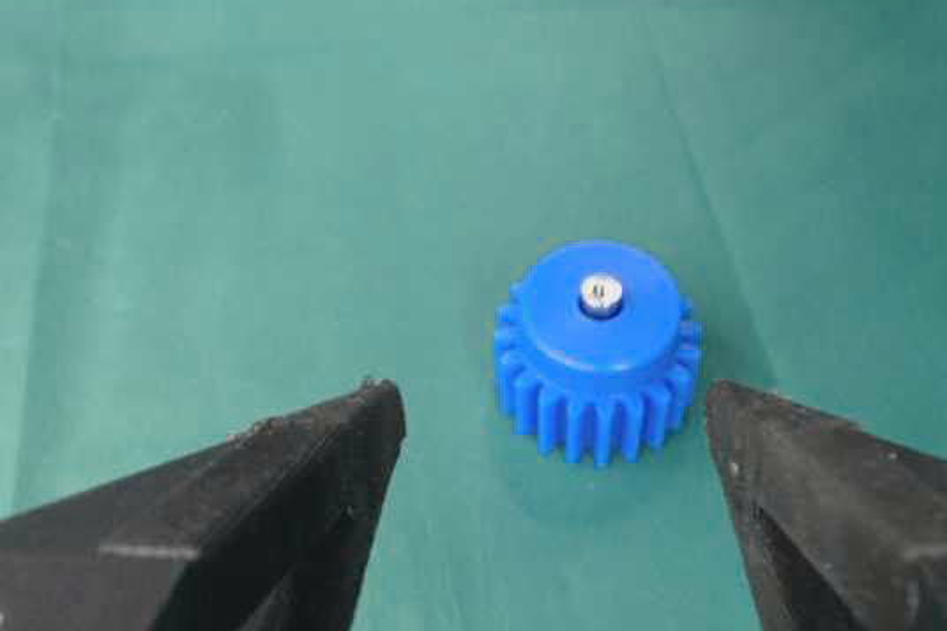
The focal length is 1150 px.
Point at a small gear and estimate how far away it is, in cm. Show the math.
Pixel: (598, 340)
Opposite edges: (598, 241), (598, 463)
Span in pixels = 463 - 241 = 222 px
Physical span ≈ 6.9 cm
Distance from the camera = focal length · physical span / span in pixels = 1150 · 6.9 / 222 = 35.7 cm
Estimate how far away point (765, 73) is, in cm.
46.0
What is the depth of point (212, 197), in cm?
42.0
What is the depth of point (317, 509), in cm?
11.9
